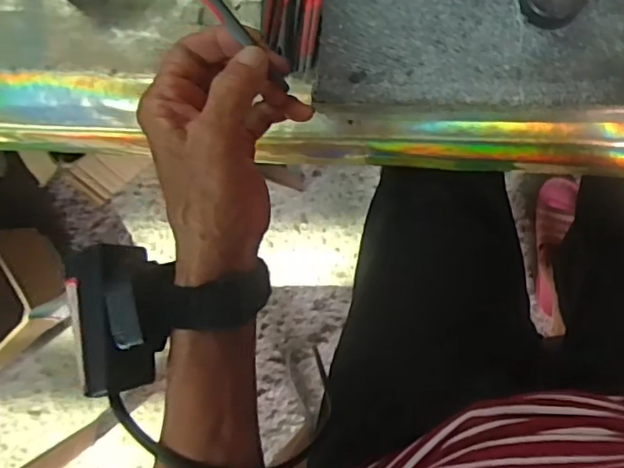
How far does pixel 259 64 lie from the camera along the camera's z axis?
11.13 inches

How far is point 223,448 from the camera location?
0.31m

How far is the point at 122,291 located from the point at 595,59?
0.29 metres

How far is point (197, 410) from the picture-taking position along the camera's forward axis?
0.977 ft

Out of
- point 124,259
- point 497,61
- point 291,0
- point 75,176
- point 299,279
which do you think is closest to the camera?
point 124,259

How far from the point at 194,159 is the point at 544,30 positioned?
0.22 meters

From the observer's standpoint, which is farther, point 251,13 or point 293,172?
point 293,172

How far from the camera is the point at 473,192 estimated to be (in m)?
0.44

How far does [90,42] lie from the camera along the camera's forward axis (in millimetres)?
430

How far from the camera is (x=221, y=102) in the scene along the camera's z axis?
266 mm

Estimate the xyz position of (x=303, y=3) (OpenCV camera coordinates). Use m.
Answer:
(-0.005, -0.164, 0.386)

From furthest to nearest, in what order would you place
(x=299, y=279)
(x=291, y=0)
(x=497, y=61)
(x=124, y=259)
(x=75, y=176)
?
(x=299, y=279)
(x=75, y=176)
(x=291, y=0)
(x=497, y=61)
(x=124, y=259)

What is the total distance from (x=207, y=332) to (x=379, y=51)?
186 mm

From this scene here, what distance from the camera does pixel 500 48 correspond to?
314 millimetres

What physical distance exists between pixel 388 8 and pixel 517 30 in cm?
8.2

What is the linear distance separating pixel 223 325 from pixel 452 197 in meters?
0.23

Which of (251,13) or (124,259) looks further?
(251,13)

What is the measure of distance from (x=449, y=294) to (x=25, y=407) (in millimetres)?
805

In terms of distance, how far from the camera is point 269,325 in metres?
0.95

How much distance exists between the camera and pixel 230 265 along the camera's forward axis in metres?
0.29

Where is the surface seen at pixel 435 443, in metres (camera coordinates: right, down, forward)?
(0.076, 0.122, 0.339)

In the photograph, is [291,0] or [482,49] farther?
[291,0]

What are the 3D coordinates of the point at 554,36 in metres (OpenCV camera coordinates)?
(0.149, -0.122, 0.309)
